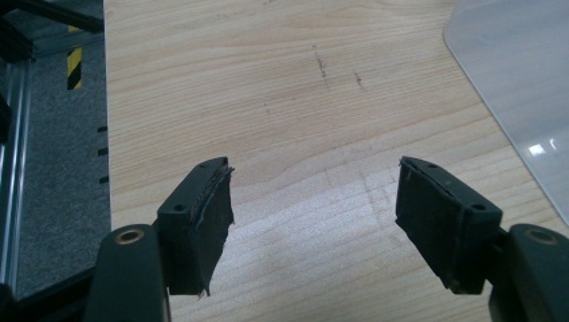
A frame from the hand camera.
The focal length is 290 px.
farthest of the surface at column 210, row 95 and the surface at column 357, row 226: The surface at column 210, row 95
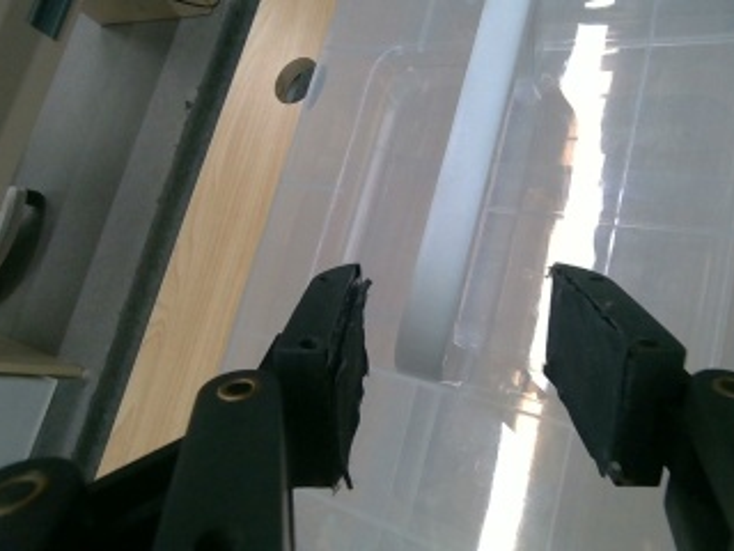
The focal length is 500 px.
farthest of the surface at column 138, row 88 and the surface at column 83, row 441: The surface at column 138, row 88
